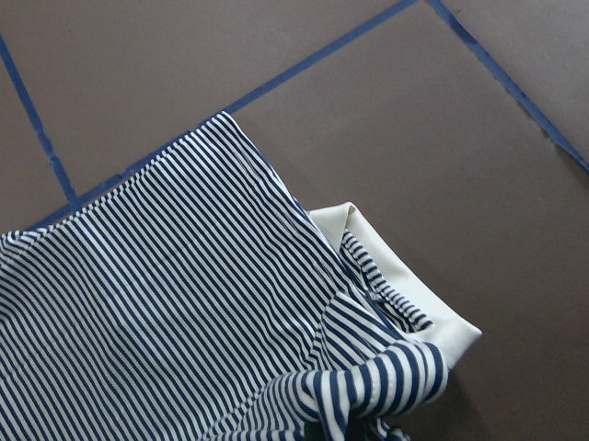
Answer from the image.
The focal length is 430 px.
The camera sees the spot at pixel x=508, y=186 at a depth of 14 inches.
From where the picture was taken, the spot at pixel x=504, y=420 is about 12 inches away.
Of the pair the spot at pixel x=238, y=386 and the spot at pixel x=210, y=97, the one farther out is the spot at pixel x=210, y=97.
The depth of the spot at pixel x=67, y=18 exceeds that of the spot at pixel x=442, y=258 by 5 inches.
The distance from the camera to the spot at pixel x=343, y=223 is 14 inches.
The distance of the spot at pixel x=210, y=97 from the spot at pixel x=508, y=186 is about 11 inches.
